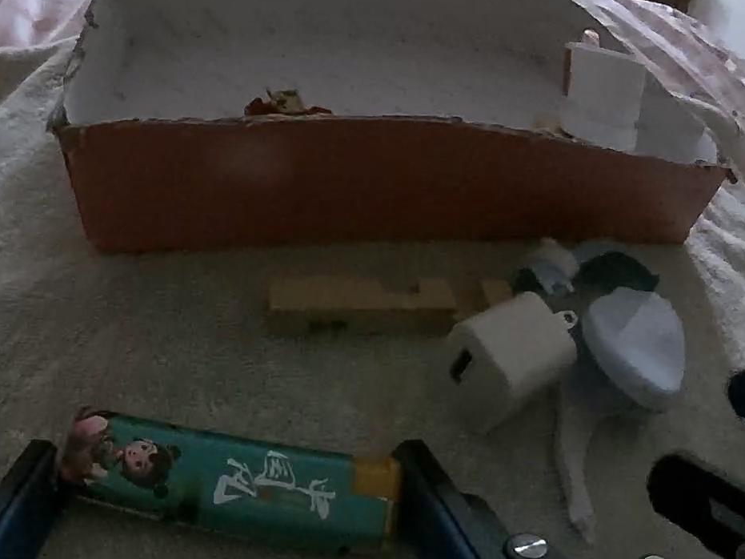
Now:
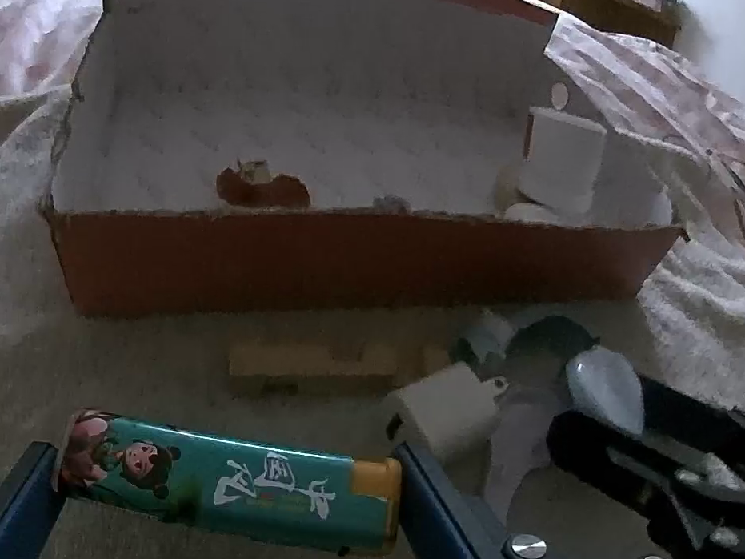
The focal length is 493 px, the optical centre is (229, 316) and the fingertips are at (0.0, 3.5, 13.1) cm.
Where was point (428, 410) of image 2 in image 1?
[500, 344]
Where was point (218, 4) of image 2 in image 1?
out of view
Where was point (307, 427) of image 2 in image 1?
[356, 375]
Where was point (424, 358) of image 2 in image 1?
[483, 290]
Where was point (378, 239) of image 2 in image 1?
[426, 161]
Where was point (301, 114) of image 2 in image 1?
[325, 57]
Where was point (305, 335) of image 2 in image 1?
[350, 269]
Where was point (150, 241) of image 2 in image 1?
[176, 158]
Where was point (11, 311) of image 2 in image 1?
[19, 257]
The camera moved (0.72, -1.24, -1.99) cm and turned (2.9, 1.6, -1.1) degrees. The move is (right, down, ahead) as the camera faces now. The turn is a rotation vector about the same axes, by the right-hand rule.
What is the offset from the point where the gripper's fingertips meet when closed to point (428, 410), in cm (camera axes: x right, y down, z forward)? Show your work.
Match in image 1: (500, 344)
Lens distortion: too large to triangulate
Depth by eye ≈ 12.9 cm
Right of the camera ≈ 5.6 cm
Down from the camera ≈ 2.6 cm
Offset = (right, down, depth) − fingertips = (5.6, 2.6, 12.9) − (0.0, 3.5, 13.1) = (5.6, -0.9, -0.2) cm
If I closed now, would that point be between the fingertips? no
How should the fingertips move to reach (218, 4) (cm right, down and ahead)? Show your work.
Match in image 1: out of view, so can't triangulate
Depth by eye ≈ 22.7 cm
Right of the camera ≈ -0.6 cm
Down from the camera ≈ -16.8 cm
Offset = (right, down, depth) − fingertips = (-0.6, -16.8, 22.7) − (0.0, 3.5, 13.1) = (-0.6, -20.3, 9.6) cm
If I closed now, would that point be between the fingertips? no
